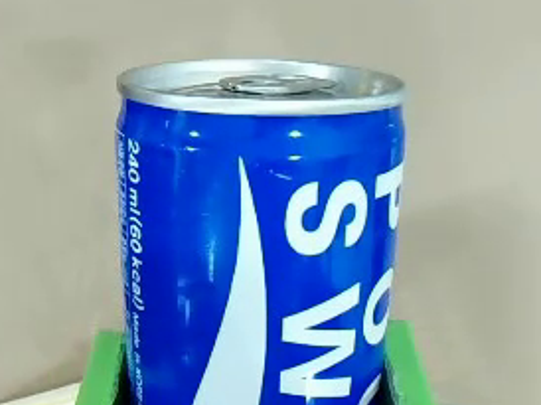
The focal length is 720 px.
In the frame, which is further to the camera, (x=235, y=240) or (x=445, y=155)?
(x=445, y=155)

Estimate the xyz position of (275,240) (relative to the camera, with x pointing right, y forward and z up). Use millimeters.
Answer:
(1, 106, -6)

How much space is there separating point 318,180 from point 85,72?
0.320 metres

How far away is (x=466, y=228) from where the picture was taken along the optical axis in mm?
420

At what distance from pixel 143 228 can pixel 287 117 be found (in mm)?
30

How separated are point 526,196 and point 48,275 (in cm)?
30.0

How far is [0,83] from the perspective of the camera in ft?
1.314

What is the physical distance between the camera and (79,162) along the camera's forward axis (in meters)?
0.415

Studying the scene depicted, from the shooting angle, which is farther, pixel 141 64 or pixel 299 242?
pixel 141 64

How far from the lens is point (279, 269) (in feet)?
0.354

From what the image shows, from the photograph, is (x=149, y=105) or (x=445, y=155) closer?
(x=149, y=105)

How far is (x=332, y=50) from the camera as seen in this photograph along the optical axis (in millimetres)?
387

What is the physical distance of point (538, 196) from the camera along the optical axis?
41.2cm

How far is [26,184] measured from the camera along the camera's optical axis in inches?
16.59

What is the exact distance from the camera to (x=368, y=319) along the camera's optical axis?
11.9 cm

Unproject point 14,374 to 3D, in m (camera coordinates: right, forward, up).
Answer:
(-0.178, 0.470, -0.121)

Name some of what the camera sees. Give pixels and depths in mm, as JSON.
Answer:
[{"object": "can", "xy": [257, 340], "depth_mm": 111}]
